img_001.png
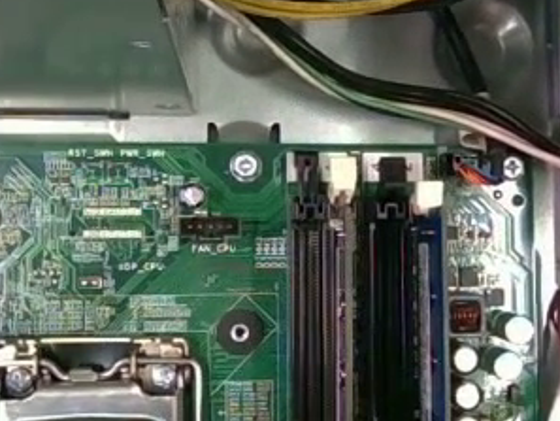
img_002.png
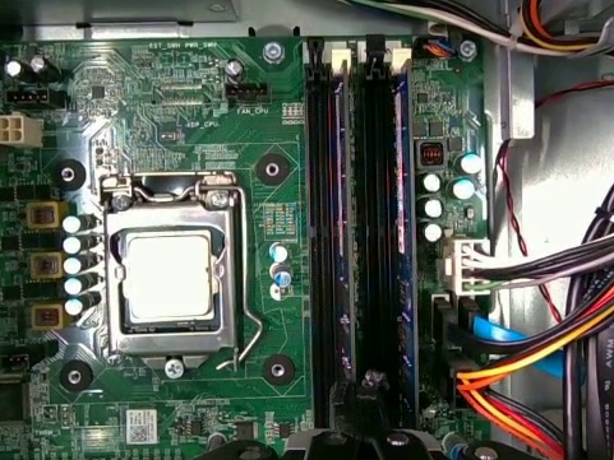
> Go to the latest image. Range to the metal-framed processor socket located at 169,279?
Depth: 185 mm.
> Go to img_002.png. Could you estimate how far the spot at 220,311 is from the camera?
187 mm, roughly.
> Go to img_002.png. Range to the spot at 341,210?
Close to 179 mm.
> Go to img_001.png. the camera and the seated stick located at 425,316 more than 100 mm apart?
Yes
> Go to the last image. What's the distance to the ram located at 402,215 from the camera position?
Estimated at 171 mm.
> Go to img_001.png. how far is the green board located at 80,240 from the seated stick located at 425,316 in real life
~90 mm
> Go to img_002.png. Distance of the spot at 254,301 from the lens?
The depth is 191 mm.
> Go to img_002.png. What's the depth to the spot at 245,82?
Looks like 186 mm.
